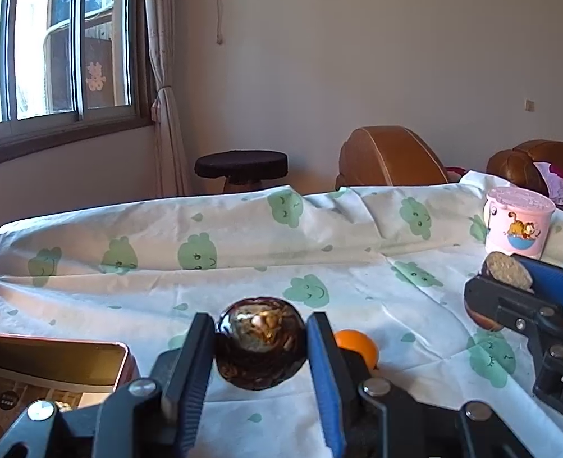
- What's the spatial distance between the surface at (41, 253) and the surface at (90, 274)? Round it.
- My estimate is 3 inches.
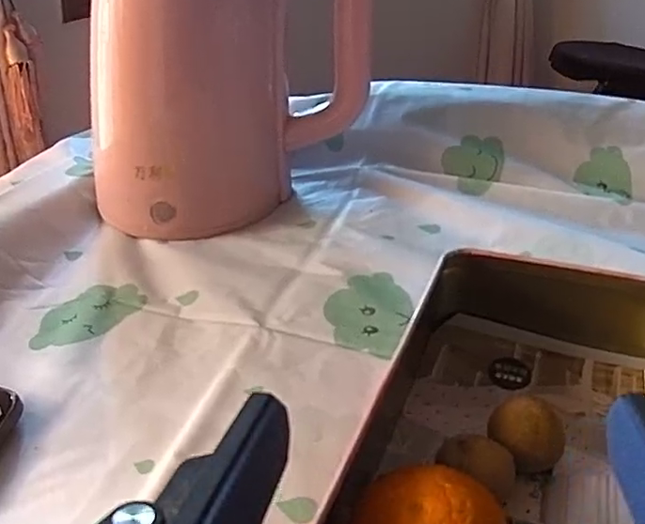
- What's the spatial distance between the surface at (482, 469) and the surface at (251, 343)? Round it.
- My estimate is 5 inches.
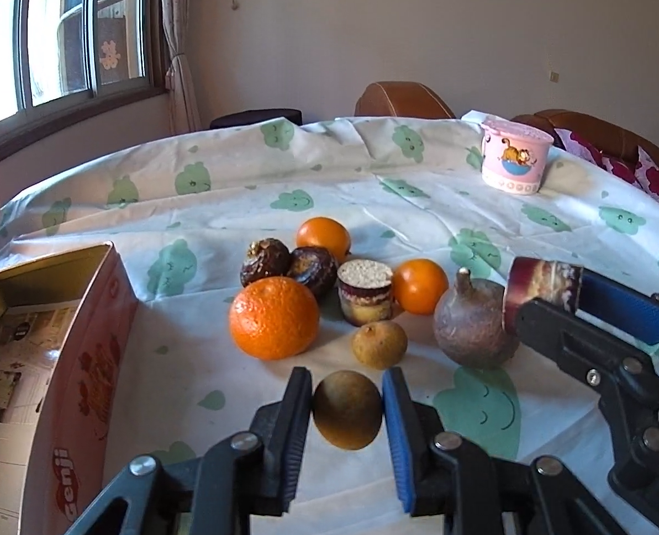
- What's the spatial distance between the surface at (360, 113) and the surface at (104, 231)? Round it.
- My estimate is 71 inches.
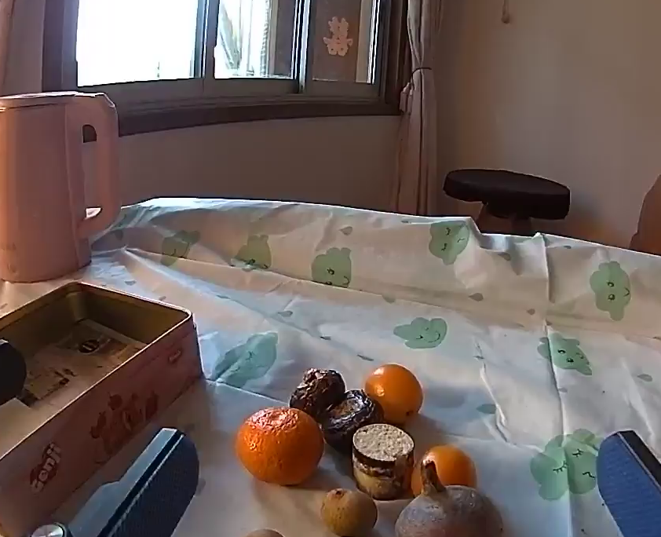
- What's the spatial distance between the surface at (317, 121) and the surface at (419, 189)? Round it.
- My estimate is 29 inches.
